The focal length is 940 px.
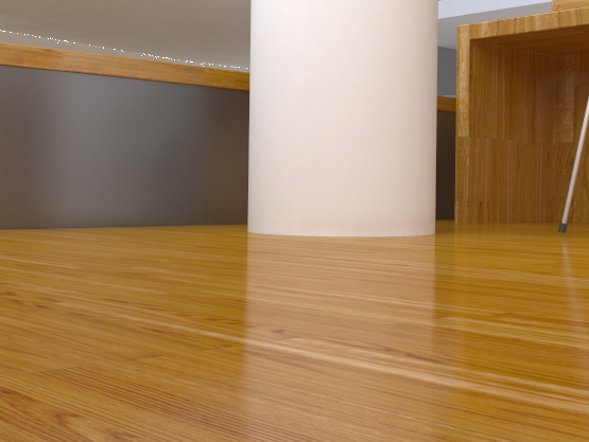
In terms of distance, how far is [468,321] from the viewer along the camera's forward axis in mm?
709

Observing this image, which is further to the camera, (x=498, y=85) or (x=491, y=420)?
(x=498, y=85)

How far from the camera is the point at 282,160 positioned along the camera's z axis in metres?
1.99

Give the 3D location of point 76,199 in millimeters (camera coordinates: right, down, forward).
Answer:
(-504, -51, 2247)

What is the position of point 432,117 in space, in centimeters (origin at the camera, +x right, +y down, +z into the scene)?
(31, -23, 206)

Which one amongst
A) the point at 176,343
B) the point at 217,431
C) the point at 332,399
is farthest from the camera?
the point at 176,343

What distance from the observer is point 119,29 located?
1317 centimetres

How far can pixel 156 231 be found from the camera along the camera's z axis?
2094 mm

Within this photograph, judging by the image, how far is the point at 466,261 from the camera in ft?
4.29

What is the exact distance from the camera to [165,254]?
1.39 meters

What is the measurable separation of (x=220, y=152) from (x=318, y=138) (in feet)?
1.99

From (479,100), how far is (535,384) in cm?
241

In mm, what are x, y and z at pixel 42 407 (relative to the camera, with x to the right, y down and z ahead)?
(-112, 83, 436)

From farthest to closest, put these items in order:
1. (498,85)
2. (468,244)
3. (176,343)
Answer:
(498,85) → (468,244) → (176,343)

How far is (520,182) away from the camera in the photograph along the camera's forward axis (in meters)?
2.96

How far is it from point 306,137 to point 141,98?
569 mm

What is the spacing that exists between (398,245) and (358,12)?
55cm

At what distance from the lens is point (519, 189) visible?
2957 millimetres

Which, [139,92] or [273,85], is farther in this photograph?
[139,92]

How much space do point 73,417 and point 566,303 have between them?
1.72 feet

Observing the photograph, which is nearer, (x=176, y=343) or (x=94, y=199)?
(x=176, y=343)

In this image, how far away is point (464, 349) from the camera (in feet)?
1.93

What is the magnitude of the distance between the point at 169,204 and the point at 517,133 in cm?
117
